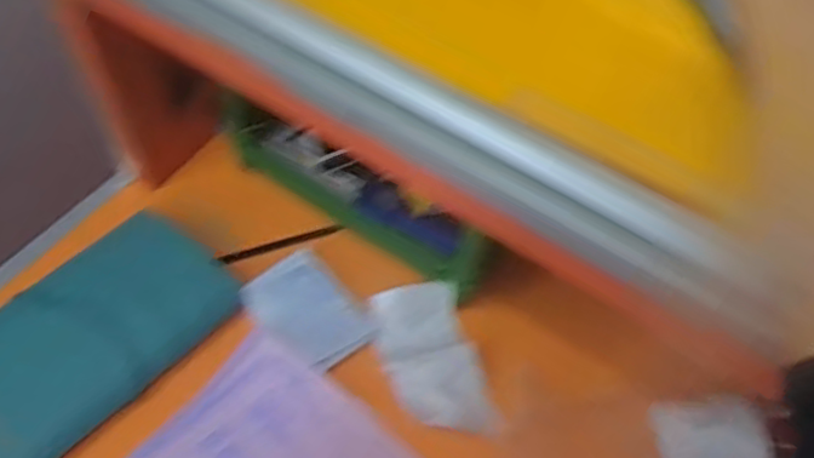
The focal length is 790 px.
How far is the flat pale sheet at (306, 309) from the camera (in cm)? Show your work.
Edges: (268, 268), (345, 357)
Physical span ≈ 10.9 cm
Span in pixels = √((345 − 268)² + (357 − 268)²) = 118 px
Depth = focal length × physical span / span in pixels = 790 × 10.9 / 118 = 73.0 cm
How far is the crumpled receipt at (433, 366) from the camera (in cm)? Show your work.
Edges: (411, 284), (460, 430)
Physical span ≈ 13.9 cm
Span in pixels = √((460 − 411)² + (430 − 284)²) = 154 px
Depth = focal length × physical span / span in pixels = 790 × 13.9 / 154 = 71.3 cm
